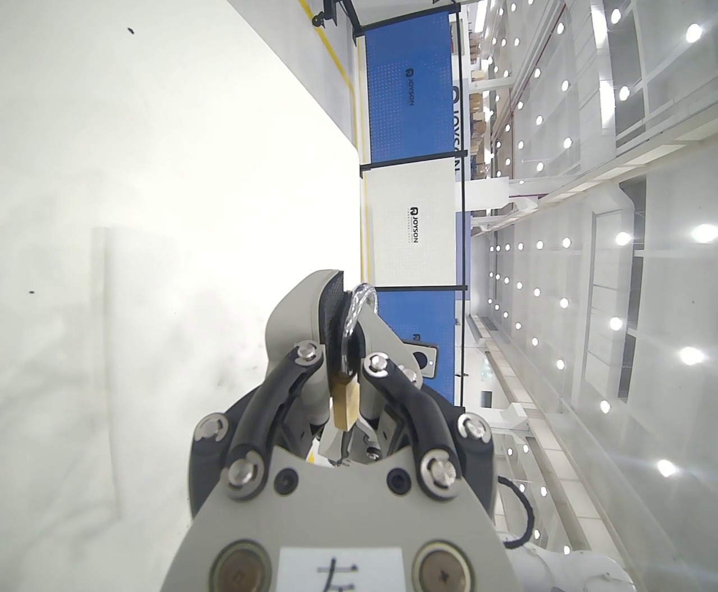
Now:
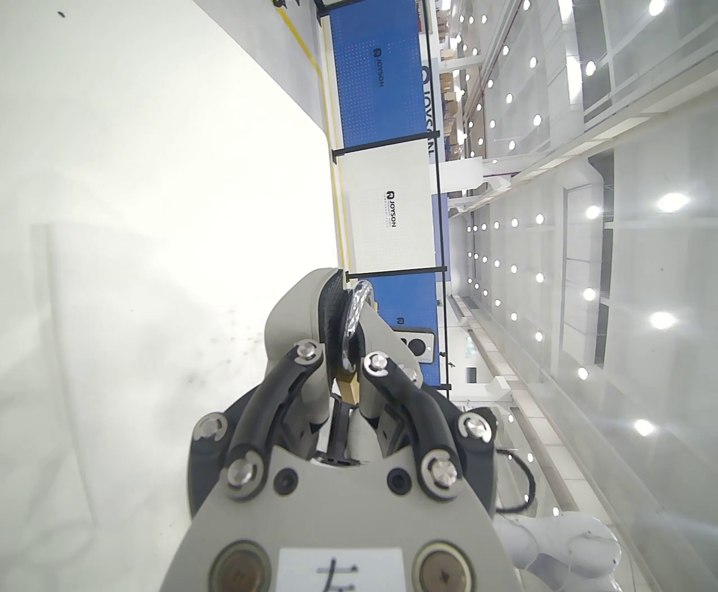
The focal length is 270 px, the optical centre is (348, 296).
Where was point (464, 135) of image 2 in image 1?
[491, 155]
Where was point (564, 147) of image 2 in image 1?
[594, 171]
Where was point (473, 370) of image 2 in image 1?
[489, 394]
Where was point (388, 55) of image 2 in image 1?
[420, 75]
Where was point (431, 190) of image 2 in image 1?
[455, 208]
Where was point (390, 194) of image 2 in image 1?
[414, 210]
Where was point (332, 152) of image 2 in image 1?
[360, 167]
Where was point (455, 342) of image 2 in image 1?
[471, 364]
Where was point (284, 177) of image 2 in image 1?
[317, 192]
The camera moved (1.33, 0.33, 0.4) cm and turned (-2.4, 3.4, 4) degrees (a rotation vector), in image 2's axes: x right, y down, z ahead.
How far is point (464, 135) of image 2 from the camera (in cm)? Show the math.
In image 1: (491, 155)
Lens distortion: small
Without the rotation = (491, 155) rotated by (2.4, -3.4, -4) degrees = (464, 135)
Parallax in x = 464 - 464 = 0 px, too small to triangulate
Depth by eye ≈ 605.6 cm
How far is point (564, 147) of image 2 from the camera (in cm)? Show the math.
In image 1: (594, 171)
Lens distortion: too large to triangulate
Depth by eye ≈ 378.8 cm
